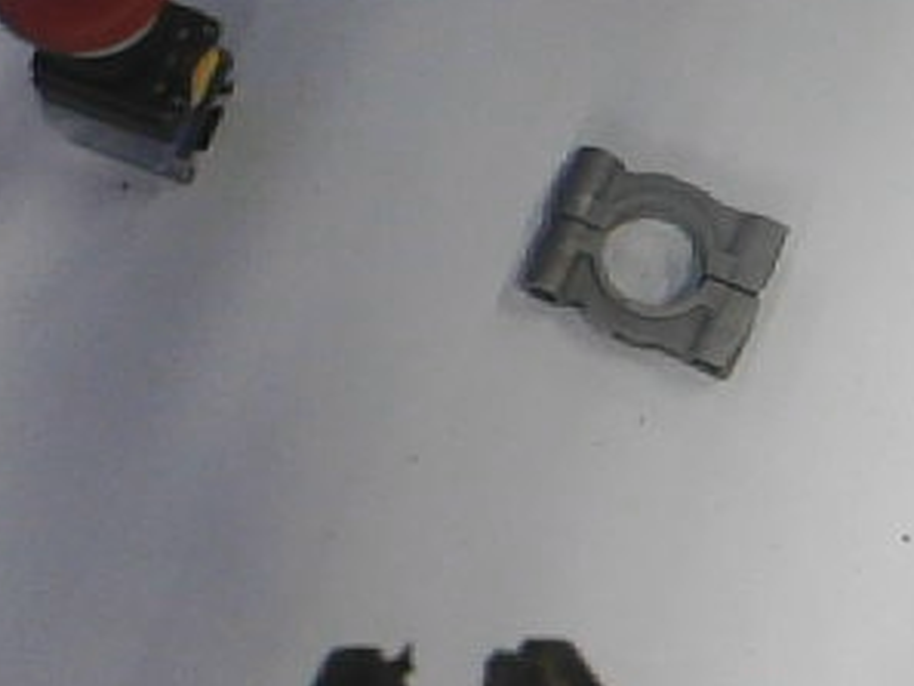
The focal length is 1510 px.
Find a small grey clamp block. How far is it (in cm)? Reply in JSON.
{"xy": [706, 324], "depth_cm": 34.5}
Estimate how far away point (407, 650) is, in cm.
34.1
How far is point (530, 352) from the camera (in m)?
0.356
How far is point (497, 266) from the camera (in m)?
0.361
